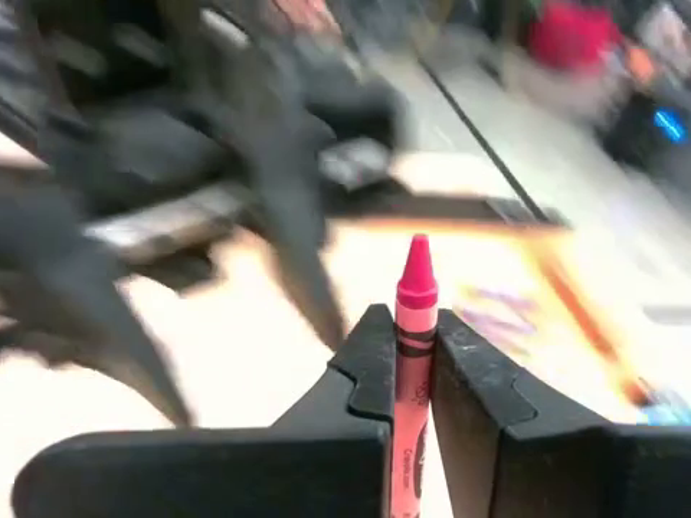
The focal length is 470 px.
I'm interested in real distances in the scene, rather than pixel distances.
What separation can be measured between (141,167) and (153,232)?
0.02m

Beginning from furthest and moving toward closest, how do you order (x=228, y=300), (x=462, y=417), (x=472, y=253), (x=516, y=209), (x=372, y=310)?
1. (x=516, y=209)
2. (x=472, y=253)
3. (x=228, y=300)
4. (x=372, y=310)
5. (x=462, y=417)

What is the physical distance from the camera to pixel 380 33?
4033mm

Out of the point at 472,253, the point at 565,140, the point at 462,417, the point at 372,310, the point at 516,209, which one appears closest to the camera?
the point at 462,417

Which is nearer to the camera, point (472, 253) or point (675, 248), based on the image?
point (472, 253)

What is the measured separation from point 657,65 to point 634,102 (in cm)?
57.8

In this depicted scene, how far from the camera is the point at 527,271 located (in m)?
0.56

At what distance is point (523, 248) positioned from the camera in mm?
574

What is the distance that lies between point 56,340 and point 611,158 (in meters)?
3.71

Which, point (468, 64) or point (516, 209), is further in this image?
point (468, 64)

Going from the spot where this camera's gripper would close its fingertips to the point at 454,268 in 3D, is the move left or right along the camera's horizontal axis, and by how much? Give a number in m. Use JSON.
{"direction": "right", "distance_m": 0.109}

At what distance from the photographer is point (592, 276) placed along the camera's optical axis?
48.9 cm

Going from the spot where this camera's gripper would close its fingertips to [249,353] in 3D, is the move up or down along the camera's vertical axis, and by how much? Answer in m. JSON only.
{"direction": "down", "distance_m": 0.063}

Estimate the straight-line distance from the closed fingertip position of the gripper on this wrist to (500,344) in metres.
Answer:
0.38

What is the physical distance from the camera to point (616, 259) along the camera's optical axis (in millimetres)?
2200

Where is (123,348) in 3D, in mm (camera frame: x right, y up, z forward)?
(-50, -20, 110)

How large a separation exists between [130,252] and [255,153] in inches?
2.02

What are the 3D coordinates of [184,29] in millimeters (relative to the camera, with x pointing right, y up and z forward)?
(-51, 74, 154)

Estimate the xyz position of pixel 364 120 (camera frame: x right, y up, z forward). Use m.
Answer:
(0.008, 0.053, 0.180)

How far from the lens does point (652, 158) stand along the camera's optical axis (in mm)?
2973

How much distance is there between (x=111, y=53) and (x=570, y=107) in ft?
14.36

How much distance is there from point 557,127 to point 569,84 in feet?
2.84

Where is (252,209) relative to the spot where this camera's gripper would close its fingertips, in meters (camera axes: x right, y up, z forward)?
(-0.051, 0.036, 0.062)

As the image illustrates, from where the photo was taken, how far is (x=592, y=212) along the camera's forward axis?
2.54 meters

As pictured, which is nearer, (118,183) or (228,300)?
(118,183)

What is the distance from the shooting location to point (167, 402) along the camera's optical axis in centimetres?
10.3

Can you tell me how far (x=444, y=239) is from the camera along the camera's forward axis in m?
0.59
